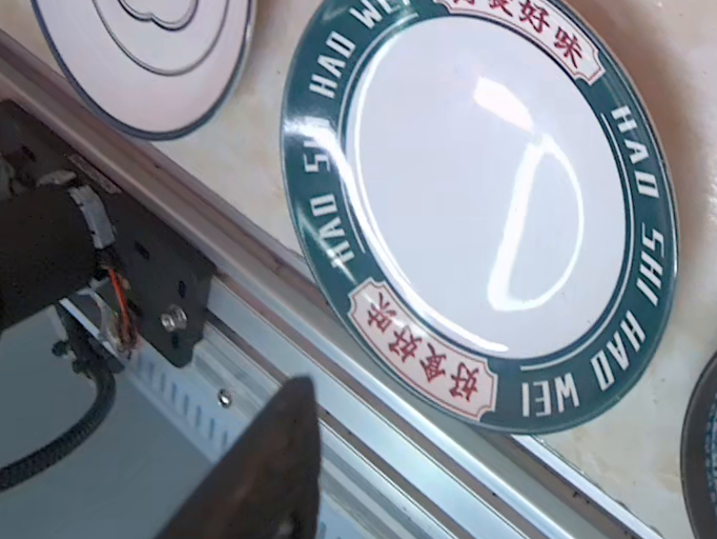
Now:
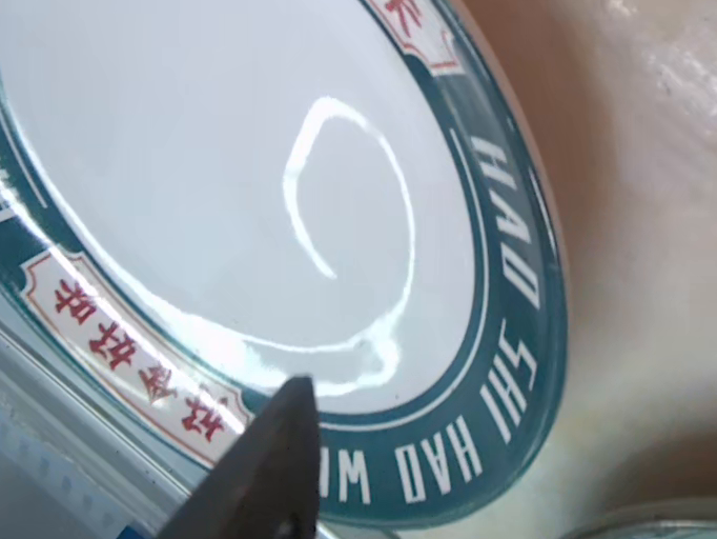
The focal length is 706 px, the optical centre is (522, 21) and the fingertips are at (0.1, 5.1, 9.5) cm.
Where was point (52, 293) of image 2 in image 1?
[365, 312]
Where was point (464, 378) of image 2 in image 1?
[625, 289]
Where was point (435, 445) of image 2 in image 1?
[616, 341]
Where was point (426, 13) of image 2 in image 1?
[584, 46]
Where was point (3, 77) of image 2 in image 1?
[344, 169]
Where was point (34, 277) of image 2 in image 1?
[356, 302]
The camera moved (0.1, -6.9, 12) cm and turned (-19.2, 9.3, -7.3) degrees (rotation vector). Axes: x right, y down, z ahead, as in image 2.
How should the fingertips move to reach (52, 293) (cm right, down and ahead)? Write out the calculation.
Same point in image 1: (365, 312)
Lens distortion: small
With the camera's turn undone = (365, 312) rotated by (19.2, -9.3, 7.3) degrees = (234, 40)
Parallax in y = 40 − 293 = -253 px
Pixels from centre = 40 − 21 = 19 px
Depth = (focal length × move down − pixels from centre × move ahead) / parallax = (706 × (-6.9) − 19 × 12) / (-253) = (-4871.4 − 228) / (-253) = -5099.4 / (-253) = 20.2 cm
Right of the camera ≈ -13.5 cm
Down from the camera ≈ 7.3 cm
From the fingertips = (right, down, depth) − fingertips = (-13.5, 7.3, 20.2) − (0.1, 5.1, 9.5) = (-13.6, 2.2, 10.7) cm
Between the fingers? no
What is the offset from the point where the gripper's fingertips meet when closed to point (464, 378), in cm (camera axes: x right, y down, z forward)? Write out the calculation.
Same point in image 1: (625, 289)
Lens distortion: small
With the camera's turn undone = (625, 289) rotated by (19.2, -9.3, 7.3) degrees = (488, 43)
Parallax in y = 43 − 378 = -335 px
Pixels from centre = 43 − 21 = 22 px
Depth = (focal length × move down − pixels from centre × move ahead) / parallax = (706 × (-6.9) − 22 × 12) / (-335) = (-4871.4 − 264) / (-335) = -5135.4 / (-335) = 15.3 cm
Right of the camera ≈ -1.3 cm
Down from the camera ≈ 7.2 cm
From the fingertips = (right, down, depth) − fingertips = (-1.3, 7.2, 15.3) − (0.1, 5.1, 9.5) = (-1.4, 2.1, 5.8) cm
Between the fingers? no
